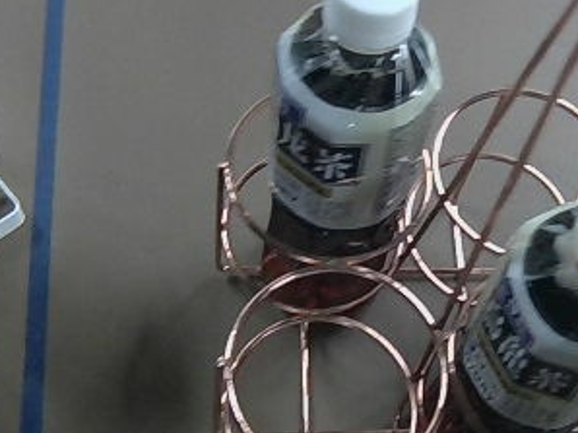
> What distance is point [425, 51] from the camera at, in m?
0.330
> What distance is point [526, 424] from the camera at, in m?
0.343
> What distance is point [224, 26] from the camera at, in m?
0.550
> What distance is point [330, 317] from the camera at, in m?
0.440
